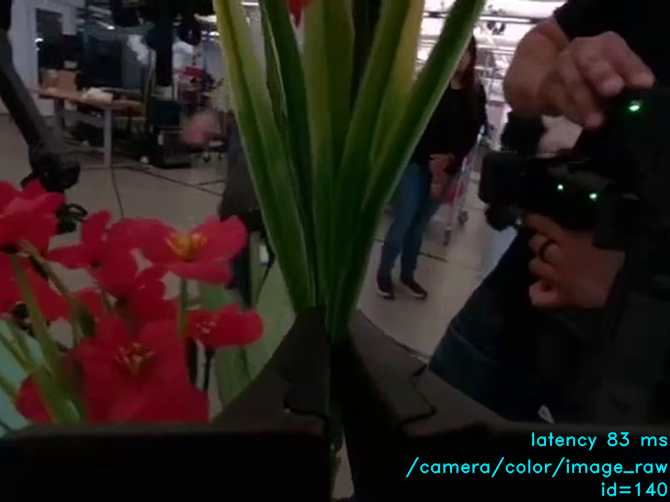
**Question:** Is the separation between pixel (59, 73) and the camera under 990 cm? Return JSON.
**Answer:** {"answer": true}

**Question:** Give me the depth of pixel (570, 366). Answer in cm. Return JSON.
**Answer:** {"answer_cm": 45.5}

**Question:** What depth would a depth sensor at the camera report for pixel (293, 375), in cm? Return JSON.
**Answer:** {"answer_cm": 7.1}

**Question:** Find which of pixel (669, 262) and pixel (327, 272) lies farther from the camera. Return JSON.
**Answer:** {"answer": "pixel (669, 262)"}

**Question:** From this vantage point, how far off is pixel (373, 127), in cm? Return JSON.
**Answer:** {"answer_cm": 9.3}

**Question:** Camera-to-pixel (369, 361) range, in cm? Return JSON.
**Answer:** {"answer_cm": 7.9}

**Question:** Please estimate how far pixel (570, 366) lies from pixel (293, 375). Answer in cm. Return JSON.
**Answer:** {"answer_cm": 45.9}

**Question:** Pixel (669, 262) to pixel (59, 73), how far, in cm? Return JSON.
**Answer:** {"answer_cm": 502.6}

